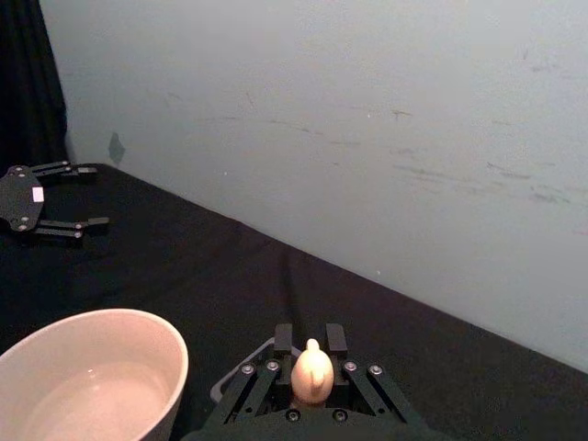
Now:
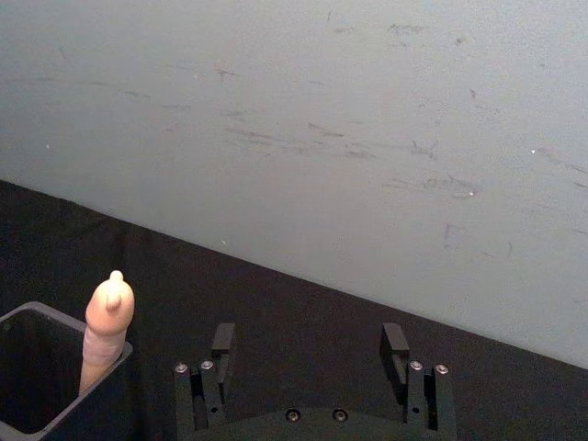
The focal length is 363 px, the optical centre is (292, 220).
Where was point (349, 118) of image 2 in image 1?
[539, 159]
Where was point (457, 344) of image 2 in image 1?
out of view
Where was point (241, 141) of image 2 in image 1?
[409, 177]
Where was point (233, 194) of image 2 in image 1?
[395, 227]
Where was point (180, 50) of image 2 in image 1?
[357, 92]
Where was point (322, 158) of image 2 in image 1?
[501, 199]
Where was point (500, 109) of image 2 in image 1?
out of view
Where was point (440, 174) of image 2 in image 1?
out of view
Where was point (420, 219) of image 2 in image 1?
out of view
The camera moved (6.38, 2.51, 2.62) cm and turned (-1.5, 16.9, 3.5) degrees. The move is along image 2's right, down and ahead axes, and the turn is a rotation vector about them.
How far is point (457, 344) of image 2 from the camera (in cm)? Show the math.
Same point in image 1: out of view, so can't triangulate
Depth by eye ≈ 38.0 cm
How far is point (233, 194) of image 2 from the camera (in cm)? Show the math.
Same point in image 1: (395, 227)
Lens distortion: small
Corrected for the turn = (395, 227) rotated by (1.5, -16.9, -3.5) degrees = (285, 214)
Disparity in x = 285 − 233 = 52 px
Pixels from centre = 285 − 292 = -7 px
Depth = (focal length × move right − pixels from centre × move ahead) / disparity = (363 × 6.38 − (-7) × 2.62) / 52 = (2315.94 − (-18.34)) / 52 = 2334.28 / 52 = 44.9 cm
